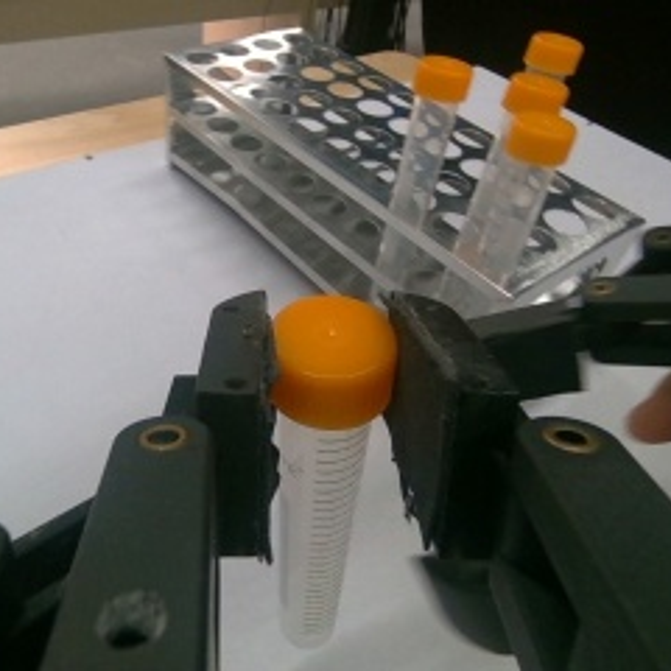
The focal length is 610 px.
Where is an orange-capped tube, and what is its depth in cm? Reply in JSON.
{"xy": [334, 331], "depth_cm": 9.7}
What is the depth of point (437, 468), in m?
0.080
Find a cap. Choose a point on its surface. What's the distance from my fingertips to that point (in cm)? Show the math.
Where the fingertips would meet: at (318, 346), depth ≈ 11.2 cm
Cap: at (538, 141), depth ≈ 19.4 cm
Ahead = object depth - fingertip depth = 19.4 - 11.2 = 8.2 cm
Right of the fingertips ≈ 7.8 cm
Down from the fingertips ≈ -6.5 cm
Distance = sqrt(ahead^2 + right^2 + down^2) = sqrt(8.2^2 + 7.8^2 + (-6.5)^2) = 13.1 cm
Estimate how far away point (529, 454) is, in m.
0.069
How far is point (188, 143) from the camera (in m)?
0.373
